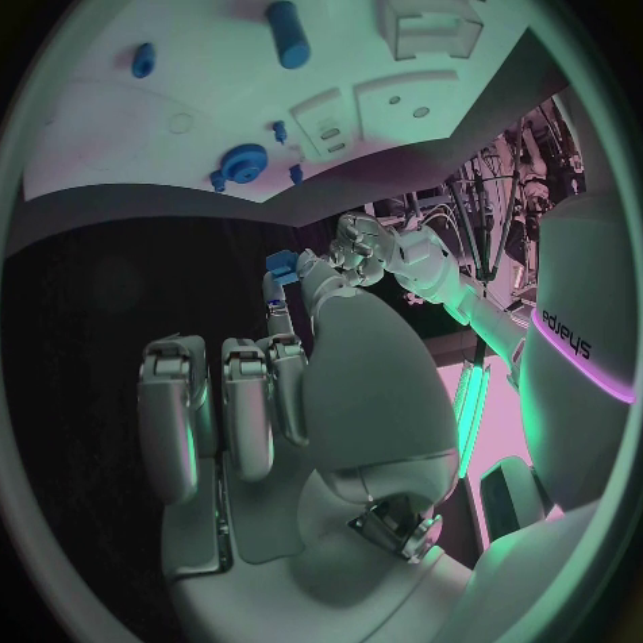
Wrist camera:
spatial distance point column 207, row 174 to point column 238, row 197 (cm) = 12
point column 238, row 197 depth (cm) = 29
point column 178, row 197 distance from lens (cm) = 19
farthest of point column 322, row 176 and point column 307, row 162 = point column 322, row 176
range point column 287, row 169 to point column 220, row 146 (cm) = 13
